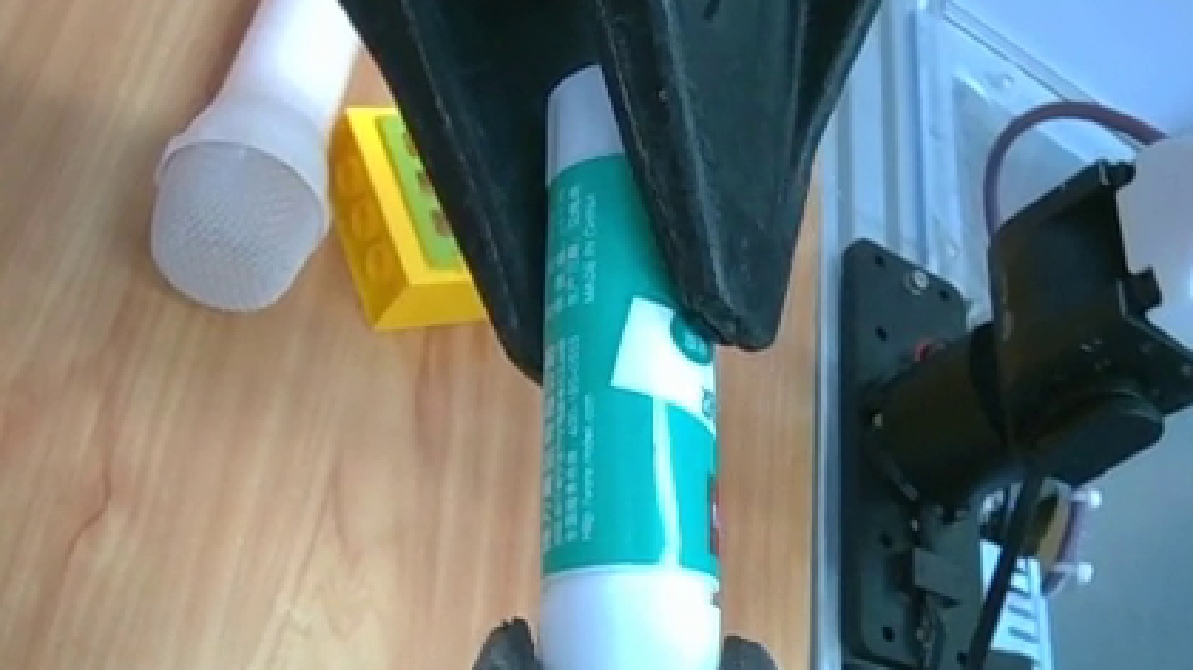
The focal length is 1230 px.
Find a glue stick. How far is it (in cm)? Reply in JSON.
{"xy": [626, 486], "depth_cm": 12.5}
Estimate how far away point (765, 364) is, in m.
0.502
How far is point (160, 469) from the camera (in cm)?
34.5
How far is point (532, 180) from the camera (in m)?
0.143
